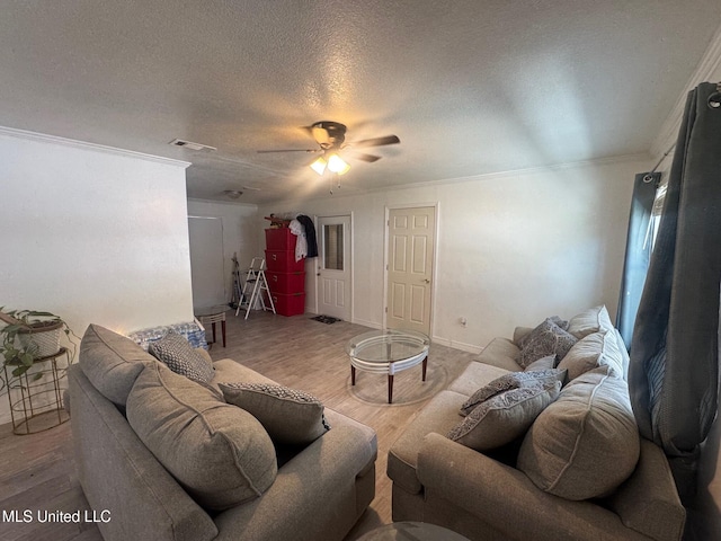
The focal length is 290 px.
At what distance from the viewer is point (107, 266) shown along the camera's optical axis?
269 centimetres

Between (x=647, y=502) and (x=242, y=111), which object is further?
(x=242, y=111)

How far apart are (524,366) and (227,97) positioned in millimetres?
2853

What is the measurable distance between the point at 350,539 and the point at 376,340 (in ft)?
6.28

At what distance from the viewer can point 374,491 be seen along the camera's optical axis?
4.97 ft

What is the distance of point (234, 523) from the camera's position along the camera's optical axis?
2.82 feet

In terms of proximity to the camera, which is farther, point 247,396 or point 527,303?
point 527,303

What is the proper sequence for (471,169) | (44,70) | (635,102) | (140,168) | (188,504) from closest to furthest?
1. (188,504)
2. (44,70)
3. (635,102)
4. (140,168)
5. (471,169)

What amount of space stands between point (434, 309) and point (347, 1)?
360 centimetres

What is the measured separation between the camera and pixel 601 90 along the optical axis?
1.59 meters

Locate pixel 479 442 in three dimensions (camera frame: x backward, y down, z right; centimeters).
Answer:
(-120, 71, 49)

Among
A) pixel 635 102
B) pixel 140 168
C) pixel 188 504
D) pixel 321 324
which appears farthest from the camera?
pixel 321 324

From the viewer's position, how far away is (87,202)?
2535 millimetres

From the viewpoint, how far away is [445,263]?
3.96 meters

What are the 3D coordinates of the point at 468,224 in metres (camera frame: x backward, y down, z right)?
(-3.73, -0.58, 1.38)

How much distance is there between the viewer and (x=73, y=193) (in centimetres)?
247

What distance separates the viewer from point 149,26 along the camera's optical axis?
3.76ft

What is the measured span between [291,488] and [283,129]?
2144 mm

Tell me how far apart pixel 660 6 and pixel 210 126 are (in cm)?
241

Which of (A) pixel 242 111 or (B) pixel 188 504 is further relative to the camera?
(A) pixel 242 111

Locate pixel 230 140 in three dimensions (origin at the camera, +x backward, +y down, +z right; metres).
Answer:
(-2.37, -1.06, -1.06)

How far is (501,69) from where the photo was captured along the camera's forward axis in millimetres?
1419

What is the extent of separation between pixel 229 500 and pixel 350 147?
2.29m
